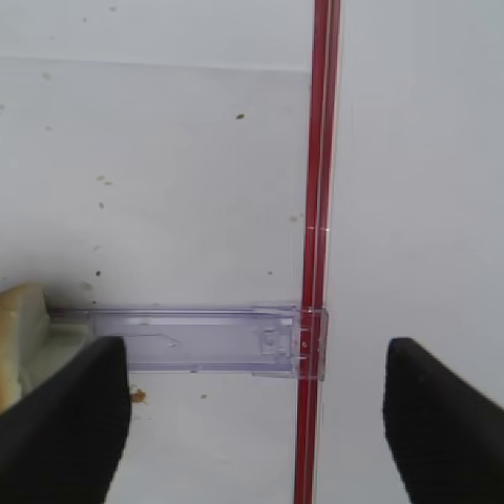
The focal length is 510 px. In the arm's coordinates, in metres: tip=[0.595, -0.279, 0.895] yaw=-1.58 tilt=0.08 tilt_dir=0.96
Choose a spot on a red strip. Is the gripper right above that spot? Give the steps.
Red strip: pixel (326, 21)
Going straight down, the gripper lands at: (273, 219)
Error right in the picture ≈ 0.019 m
Error up in the picture ≈ 0.084 m
Picture right, in the arm's axes = (cos(yaw), sin(yaw)) = (cos(-1.58), sin(-1.58)) = (-0.009, -1.000)
Picture up, in the arm's axes = (-sin(yaw), cos(yaw)) = (1.000, -0.009)
Move = error right × picture right + error up × picture up = 0.019 × (-0.009, -1.000) + 0.084 × (1.000, -0.009) = (0.084, -0.020) m
New position = tip + move = (0.595, -0.279) + (0.084, -0.020) = (0.679, -0.299) m
Length of the move = √(0.084² + (-0.020)²) = 0.086 m
Lined up (within 0.02 m)? 0.086 ≥ 0.02, so no
